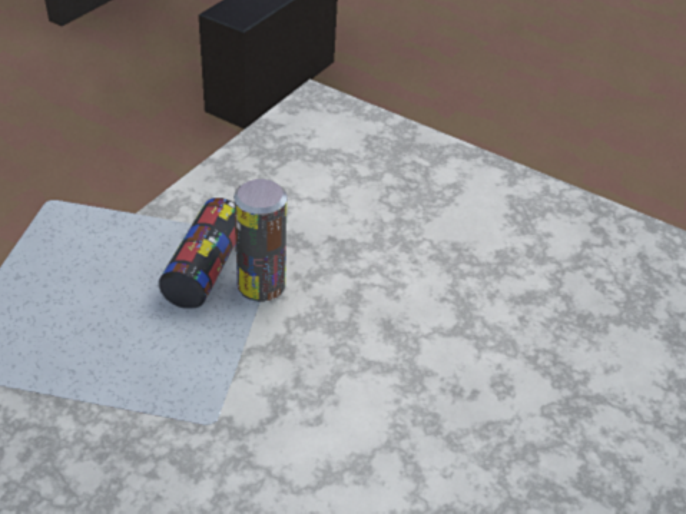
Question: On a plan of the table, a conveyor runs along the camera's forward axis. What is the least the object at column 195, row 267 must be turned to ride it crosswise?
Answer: 75°

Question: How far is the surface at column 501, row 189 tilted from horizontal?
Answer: 0°

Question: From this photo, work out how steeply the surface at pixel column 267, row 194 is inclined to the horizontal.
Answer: 0°

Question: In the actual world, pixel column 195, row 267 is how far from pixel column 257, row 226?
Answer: 0.09 metres

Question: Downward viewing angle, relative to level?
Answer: 44°

